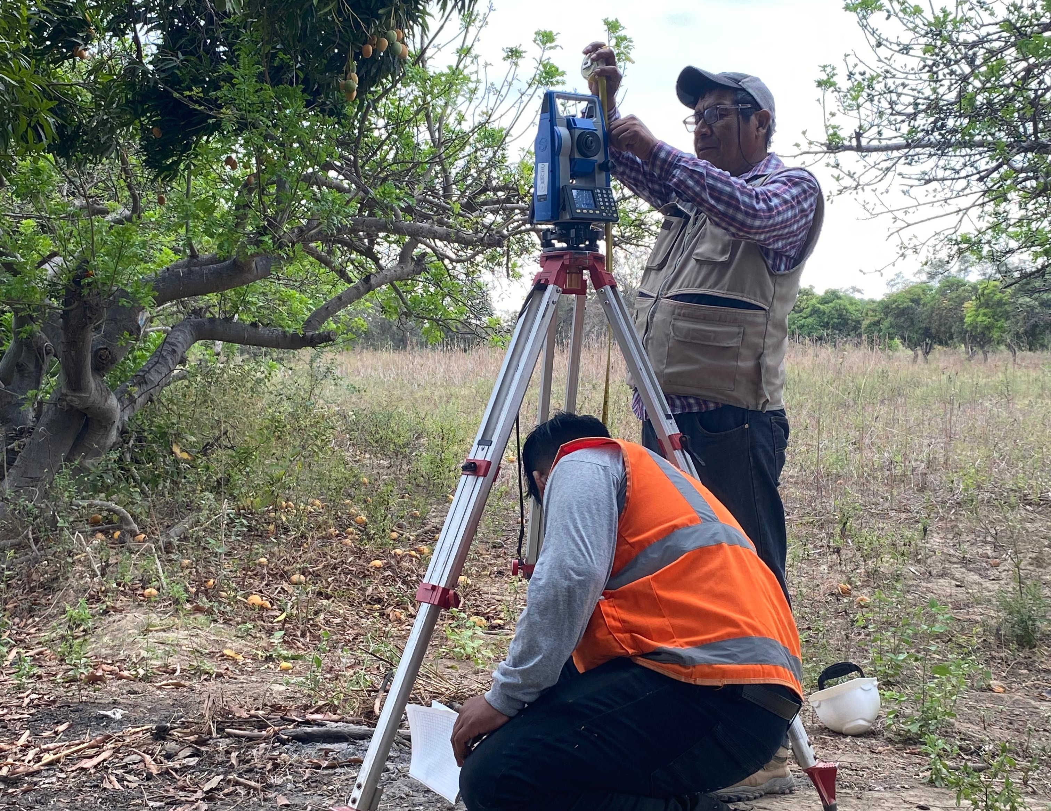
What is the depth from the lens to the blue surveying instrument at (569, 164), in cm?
224.8
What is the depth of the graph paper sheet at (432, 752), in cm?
210.9
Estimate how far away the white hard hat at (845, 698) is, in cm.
294.3
